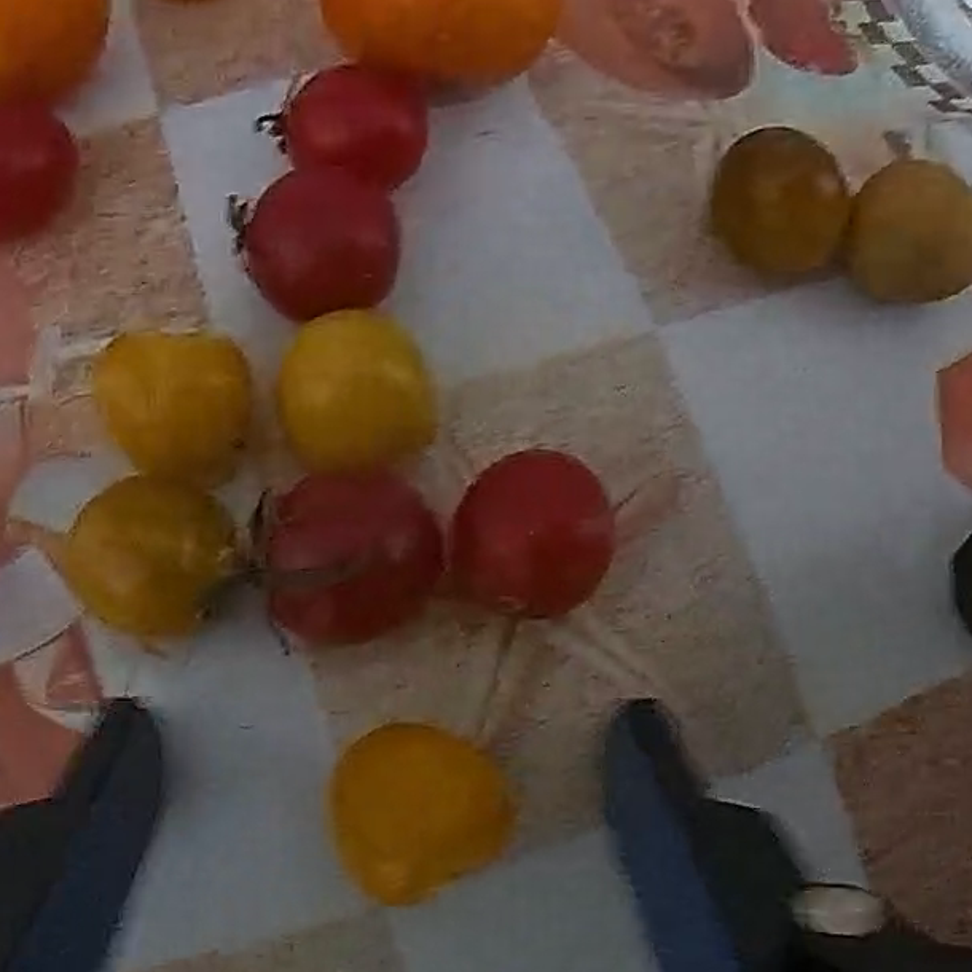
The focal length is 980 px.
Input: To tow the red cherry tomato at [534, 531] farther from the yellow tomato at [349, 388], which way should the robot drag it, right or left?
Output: Right.
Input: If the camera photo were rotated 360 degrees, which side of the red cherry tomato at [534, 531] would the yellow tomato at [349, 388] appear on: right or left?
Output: Left.
